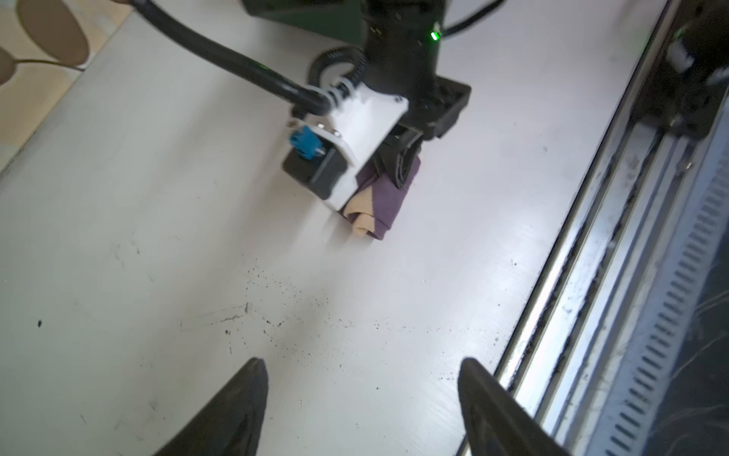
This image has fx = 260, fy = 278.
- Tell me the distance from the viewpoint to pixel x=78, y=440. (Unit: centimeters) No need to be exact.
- 29 cm.
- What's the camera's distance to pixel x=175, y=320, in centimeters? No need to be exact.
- 30 cm.
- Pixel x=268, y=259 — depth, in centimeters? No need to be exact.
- 31 cm.
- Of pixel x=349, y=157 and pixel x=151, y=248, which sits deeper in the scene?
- Pixel x=151, y=248.
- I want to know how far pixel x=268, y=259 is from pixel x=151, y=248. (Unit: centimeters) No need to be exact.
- 16 cm.
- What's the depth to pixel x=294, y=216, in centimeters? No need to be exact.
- 31 cm.
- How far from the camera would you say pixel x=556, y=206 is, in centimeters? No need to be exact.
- 28 cm.
